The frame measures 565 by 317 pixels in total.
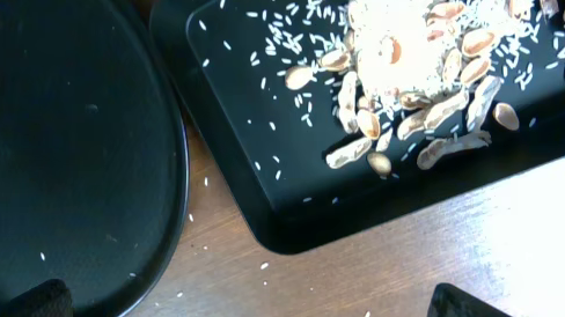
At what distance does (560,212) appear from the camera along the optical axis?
10.89 inches

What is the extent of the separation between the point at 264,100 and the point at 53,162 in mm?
183

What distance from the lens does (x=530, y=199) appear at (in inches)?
10.86

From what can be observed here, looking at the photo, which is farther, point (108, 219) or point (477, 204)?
point (108, 219)

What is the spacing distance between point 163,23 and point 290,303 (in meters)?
0.238

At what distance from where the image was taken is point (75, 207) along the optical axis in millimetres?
303

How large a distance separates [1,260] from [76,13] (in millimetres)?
238

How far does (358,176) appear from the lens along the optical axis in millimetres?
278

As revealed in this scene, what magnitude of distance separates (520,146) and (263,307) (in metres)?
0.225

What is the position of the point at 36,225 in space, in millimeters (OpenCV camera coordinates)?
(-217, 59, 311)

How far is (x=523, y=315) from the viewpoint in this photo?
0.299m

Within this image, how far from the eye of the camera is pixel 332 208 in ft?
0.933

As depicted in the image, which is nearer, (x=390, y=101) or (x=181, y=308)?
(x=390, y=101)

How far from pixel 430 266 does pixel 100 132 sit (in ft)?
0.903

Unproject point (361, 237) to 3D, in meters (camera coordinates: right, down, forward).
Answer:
(0.060, 0.061, 0.293)

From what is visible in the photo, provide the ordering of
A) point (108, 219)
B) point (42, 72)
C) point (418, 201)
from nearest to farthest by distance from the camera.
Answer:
point (418, 201) → point (42, 72) → point (108, 219)

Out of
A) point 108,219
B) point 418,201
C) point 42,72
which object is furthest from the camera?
point 108,219

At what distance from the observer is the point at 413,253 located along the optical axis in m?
0.293

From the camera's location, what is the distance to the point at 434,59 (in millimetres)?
253

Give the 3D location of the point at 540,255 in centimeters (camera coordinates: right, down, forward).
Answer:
(18.5, 7.0, 28.6)

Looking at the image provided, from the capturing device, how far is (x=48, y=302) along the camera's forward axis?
8.0 centimetres

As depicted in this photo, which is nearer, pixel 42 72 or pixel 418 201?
pixel 418 201

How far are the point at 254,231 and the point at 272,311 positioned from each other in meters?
0.099
